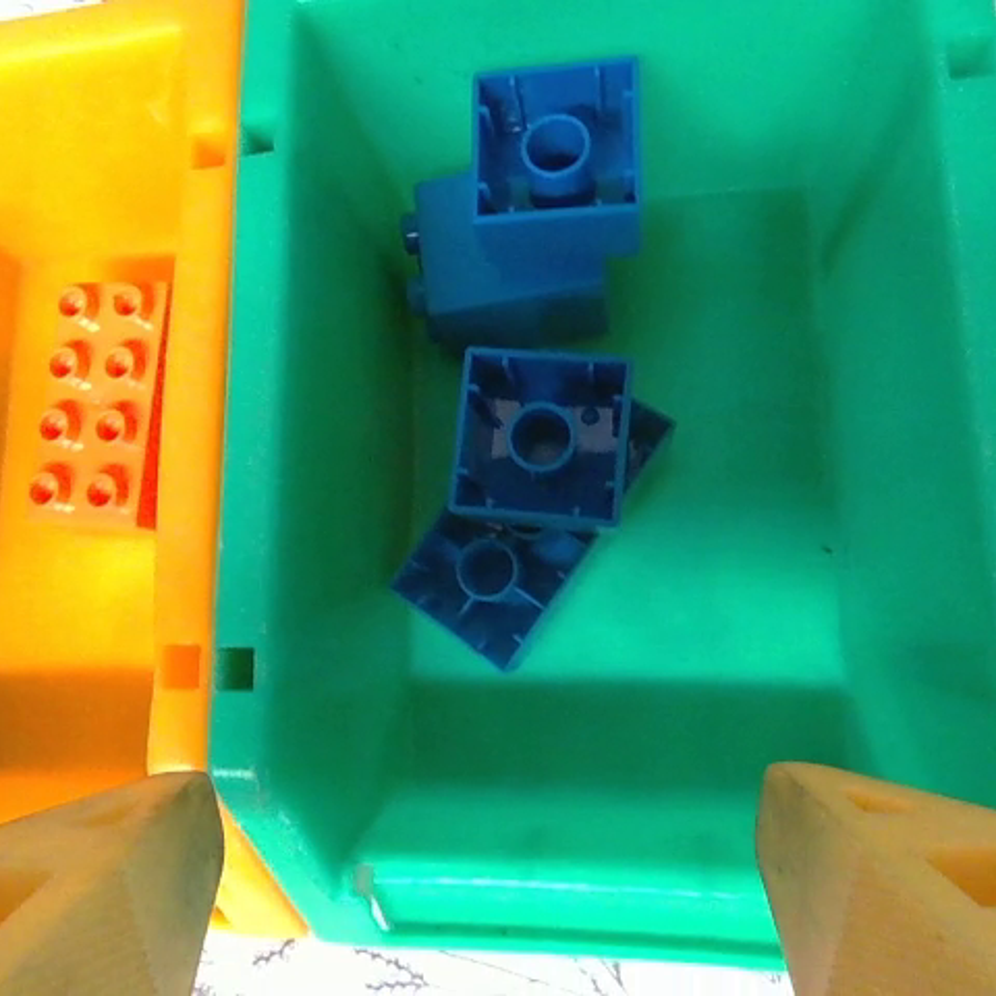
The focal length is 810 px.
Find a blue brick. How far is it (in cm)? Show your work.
Pixel: (544, 416)
Edges: (456, 429), (628, 447)
Apparent size = √((628 − 456)² + (447 − 429)²) = 173 px
Real size ≈ 3.2 cm
Depth = focal length × real size ÷ apparent size = 810 × 3.2 ÷ 173 = 15.0 cm
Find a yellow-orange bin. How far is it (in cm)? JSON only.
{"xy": [13, 171], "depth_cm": 18.6}
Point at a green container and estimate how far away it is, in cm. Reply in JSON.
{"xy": [831, 582], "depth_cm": 18.0}
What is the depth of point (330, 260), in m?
0.150
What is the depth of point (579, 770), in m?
0.183
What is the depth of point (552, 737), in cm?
18.6
